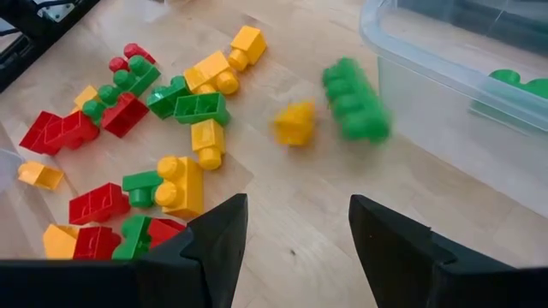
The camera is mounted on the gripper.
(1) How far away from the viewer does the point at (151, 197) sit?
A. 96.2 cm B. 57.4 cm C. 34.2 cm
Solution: C.
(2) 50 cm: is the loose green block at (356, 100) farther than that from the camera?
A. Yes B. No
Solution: B.
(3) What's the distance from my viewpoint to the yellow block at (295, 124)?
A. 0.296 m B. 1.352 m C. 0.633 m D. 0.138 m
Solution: A.
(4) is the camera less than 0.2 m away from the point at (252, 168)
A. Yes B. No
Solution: B.
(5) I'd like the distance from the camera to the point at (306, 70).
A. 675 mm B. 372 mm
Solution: B.
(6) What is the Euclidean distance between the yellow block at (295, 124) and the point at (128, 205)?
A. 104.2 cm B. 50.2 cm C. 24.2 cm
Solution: C.
